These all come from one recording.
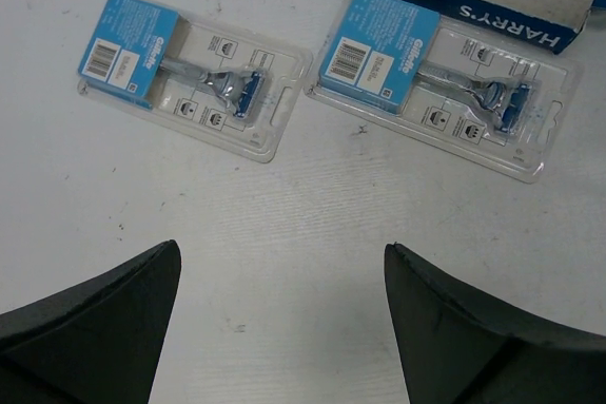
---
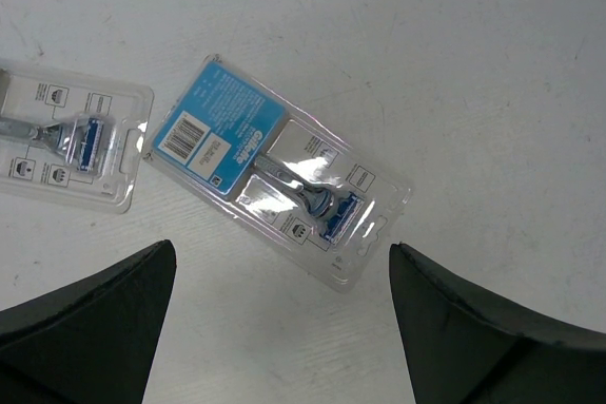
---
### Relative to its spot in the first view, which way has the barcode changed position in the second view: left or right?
left

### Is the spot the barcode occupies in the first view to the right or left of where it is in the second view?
right

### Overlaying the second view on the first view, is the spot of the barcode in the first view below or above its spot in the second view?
above

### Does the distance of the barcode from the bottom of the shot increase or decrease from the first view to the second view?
decrease

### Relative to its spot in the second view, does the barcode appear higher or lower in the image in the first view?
higher

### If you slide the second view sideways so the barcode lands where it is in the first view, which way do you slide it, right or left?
right

